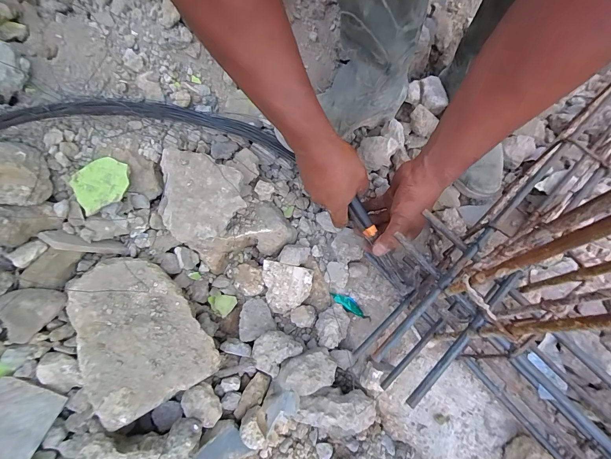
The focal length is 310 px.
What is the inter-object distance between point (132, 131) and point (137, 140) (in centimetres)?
1.6

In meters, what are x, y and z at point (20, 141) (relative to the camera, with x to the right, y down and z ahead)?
(-0.366, -0.113, 0.396)

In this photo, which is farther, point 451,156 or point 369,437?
point 369,437

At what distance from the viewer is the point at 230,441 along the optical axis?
40.2 centimetres

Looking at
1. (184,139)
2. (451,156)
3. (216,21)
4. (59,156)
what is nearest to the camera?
(216,21)

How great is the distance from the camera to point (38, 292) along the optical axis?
1.263ft

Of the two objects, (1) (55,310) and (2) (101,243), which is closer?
(1) (55,310)

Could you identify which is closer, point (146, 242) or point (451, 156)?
point (451, 156)

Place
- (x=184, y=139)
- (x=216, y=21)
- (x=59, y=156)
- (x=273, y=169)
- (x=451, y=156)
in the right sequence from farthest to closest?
1. (x=273, y=169)
2. (x=184, y=139)
3. (x=59, y=156)
4. (x=451, y=156)
5. (x=216, y=21)

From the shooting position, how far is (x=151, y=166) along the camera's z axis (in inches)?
18.13

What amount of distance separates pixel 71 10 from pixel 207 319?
0.514 metres

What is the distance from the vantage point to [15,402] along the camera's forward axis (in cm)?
36.5

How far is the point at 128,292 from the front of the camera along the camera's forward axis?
0.399m

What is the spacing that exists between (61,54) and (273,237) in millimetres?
404

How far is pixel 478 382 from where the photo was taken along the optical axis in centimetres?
44.2

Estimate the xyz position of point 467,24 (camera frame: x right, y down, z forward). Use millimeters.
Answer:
(326, -412, 622)

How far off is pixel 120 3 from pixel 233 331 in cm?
54.8

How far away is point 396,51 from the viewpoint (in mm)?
459

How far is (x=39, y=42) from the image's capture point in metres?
0.433

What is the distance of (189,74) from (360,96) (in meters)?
0.279

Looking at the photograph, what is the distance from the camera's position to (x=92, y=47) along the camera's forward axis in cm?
46.6

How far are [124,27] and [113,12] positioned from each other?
3.6 cm

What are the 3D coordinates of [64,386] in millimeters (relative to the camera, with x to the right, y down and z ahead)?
(-306, 198, 391)
